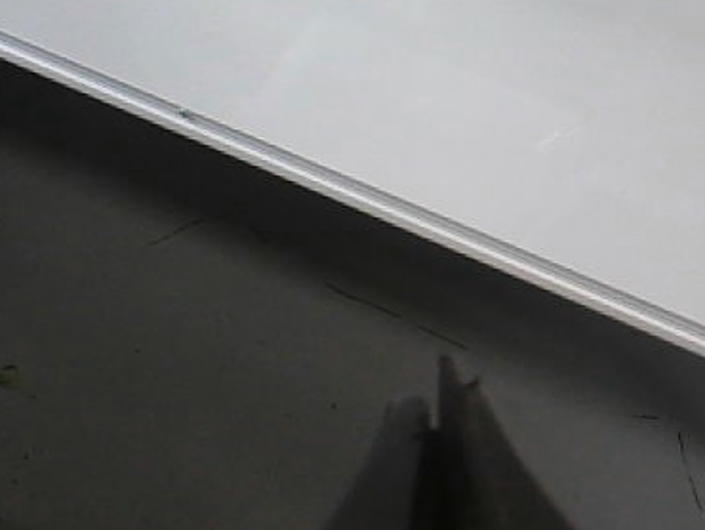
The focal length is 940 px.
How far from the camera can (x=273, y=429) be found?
118.2 cm

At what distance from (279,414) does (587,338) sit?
1.322ft

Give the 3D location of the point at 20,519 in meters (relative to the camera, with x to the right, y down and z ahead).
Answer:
(-0.384, 0.294, 1.156)

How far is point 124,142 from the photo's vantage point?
1360 millimetres

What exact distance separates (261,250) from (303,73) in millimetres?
786

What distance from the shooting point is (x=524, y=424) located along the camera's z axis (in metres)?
1.16

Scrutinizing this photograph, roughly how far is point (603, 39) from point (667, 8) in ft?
0.11

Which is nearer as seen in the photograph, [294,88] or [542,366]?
[294,88]

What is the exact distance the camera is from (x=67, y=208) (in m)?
1.32

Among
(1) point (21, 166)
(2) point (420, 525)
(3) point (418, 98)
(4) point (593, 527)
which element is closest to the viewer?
(2) point (420, 525)

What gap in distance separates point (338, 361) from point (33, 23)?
0.72m

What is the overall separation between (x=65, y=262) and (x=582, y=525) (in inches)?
29.25

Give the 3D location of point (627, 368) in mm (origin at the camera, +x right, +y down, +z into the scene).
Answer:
(349, 132, 1180)

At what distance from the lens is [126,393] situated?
1214 millimetres

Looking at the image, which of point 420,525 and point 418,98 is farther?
point 418,98

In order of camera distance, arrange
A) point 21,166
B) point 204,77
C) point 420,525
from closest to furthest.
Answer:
point 420,525, point 204,77, point 21,166

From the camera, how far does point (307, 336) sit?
1228 millimetres

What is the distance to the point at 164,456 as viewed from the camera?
1.18 metres

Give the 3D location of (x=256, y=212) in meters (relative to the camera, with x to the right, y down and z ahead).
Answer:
(-0.132, -0.073, 1.304)

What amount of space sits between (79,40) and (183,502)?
0.72 metres

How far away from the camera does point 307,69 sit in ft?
1.65

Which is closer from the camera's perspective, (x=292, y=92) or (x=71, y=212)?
(x=292, y=92)

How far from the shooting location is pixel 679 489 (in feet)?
3.69
